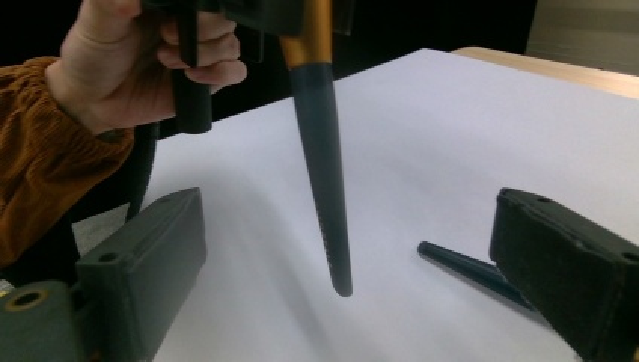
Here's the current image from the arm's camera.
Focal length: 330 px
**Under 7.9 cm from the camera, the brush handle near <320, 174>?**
no

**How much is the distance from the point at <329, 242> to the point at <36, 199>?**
roughly 21.0 cm

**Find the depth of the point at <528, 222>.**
roughly 7.9 cm

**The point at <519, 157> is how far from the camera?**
roughly 28.9 cm

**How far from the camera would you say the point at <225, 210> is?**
roughly 32.0 cm

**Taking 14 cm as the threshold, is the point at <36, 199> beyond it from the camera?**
yes

